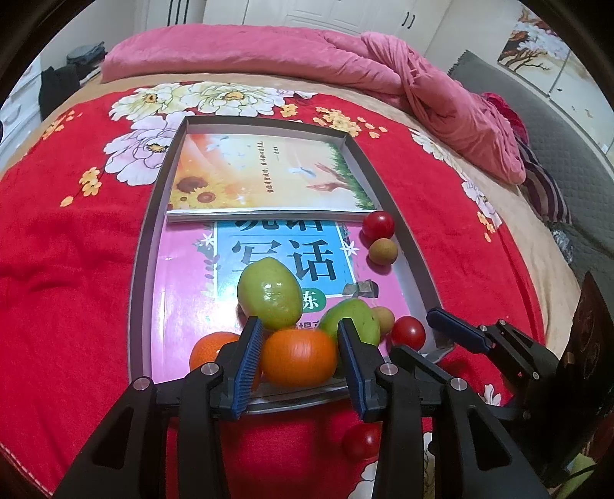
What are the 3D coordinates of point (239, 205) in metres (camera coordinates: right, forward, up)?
(-0.054, 0.194, 0.049)

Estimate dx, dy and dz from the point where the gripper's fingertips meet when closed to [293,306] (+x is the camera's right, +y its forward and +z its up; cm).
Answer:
(-0.5, 1.0, 0.8)

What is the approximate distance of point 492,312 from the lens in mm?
227

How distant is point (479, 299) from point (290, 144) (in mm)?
308

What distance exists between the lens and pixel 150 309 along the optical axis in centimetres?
13.8

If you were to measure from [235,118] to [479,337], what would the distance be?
0.34 metres

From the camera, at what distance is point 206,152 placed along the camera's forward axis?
227mm

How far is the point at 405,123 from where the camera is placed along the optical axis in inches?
19.92

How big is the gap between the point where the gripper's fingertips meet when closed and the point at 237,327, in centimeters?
5.0

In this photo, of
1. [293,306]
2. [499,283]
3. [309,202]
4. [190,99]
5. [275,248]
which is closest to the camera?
[293,306]

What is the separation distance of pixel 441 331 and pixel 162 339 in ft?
0.67

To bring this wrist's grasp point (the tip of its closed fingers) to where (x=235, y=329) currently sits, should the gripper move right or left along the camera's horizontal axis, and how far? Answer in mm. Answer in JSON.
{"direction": "left", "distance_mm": 45}

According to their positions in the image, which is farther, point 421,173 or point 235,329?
point 421,173

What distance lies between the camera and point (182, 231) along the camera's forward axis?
0.18 metres

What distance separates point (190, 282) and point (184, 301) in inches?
0.60

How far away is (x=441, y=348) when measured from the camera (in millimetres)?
162

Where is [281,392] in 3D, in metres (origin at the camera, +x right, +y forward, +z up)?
(-0.013, 0.135, -0.082)

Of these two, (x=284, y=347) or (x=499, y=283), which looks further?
(x=499, y=283)

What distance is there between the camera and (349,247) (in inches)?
8.64

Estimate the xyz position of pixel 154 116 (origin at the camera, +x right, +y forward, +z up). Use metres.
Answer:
(-0.216, 0.245, 0.213)

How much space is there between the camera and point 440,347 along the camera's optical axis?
0.541 ft

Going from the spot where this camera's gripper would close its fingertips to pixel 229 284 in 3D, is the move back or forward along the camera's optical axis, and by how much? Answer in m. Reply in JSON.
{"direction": "forward", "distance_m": 0.037}

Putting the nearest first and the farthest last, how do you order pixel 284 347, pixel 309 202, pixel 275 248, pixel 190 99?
1. pixel 284 347
2. pixel 275 248
3. pixel 309 202
4. pixel 190 99

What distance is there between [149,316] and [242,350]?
9.1 centimetres

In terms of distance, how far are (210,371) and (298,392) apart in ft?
0.27

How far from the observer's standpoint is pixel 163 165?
0.17 m

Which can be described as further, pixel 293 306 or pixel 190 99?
pixel 190 99
